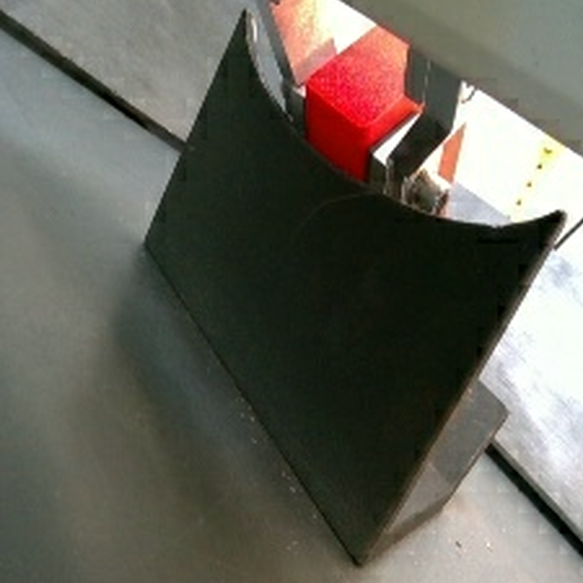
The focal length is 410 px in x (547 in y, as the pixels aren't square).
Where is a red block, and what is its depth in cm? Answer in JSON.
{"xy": [356, 99], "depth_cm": 11.9}
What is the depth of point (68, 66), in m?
0.295
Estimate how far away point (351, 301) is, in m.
0.107
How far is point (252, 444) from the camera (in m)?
0.104
